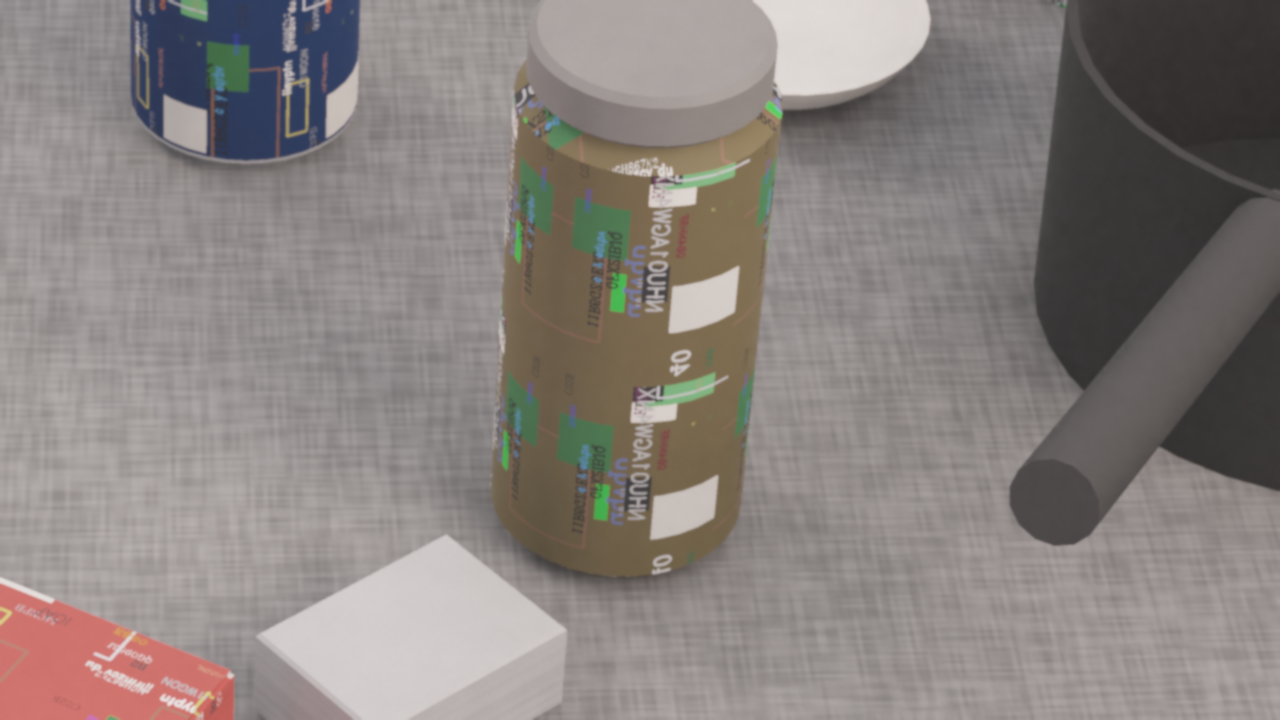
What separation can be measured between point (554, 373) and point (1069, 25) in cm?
18.7

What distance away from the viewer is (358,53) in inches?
51.34

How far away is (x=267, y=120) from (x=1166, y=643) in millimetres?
306

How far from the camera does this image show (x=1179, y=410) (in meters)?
1.06

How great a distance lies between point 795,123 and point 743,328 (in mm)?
215

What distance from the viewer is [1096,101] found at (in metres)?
1.19

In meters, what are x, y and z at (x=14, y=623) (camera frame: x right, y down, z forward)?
(-0.152, 0.064, 1.085)

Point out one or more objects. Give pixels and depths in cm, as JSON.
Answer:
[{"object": "jar", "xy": [633, 279], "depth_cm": 109.5}]

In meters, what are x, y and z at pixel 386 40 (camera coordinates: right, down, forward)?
(-0.076, -0.096, 1.347)

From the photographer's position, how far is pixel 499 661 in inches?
43.16

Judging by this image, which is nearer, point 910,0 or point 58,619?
point 58,619

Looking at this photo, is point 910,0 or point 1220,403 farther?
point 910,0

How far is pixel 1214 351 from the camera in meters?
1.09

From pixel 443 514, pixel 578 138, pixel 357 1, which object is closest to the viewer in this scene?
pixel 578 138

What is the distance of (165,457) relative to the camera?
3.901 ft

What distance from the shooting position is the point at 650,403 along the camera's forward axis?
1119mm

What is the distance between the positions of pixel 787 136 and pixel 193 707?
13.06 inches

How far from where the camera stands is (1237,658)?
1155 millimetres
